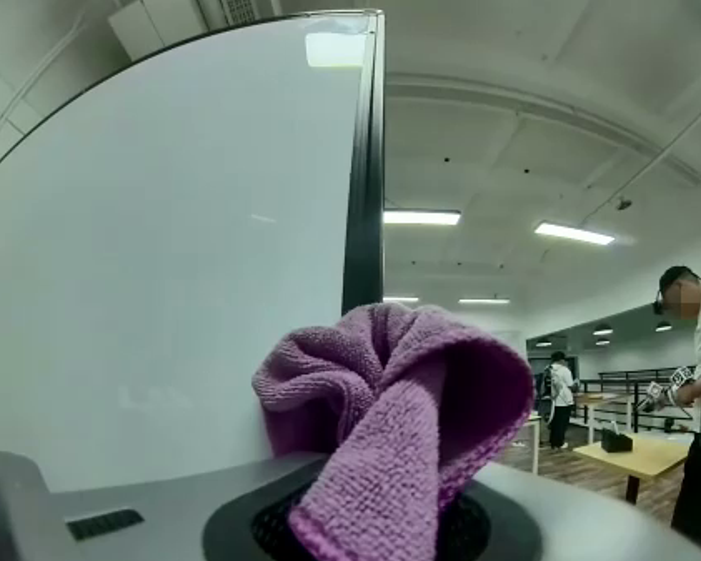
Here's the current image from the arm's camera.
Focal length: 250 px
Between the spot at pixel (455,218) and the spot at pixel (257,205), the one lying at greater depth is the spot at pixel (455,218).
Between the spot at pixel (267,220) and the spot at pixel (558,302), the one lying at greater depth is the spot at pixel (558,302).
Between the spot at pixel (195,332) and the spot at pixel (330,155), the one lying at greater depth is the spot at pixel (330,155).
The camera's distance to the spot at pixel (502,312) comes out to 4.720 m.
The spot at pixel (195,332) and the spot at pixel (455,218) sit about 2.745 m from each other.
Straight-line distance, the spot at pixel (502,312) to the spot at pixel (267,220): 5.633 m.
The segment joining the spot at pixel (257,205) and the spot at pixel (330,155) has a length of 0.058 m.
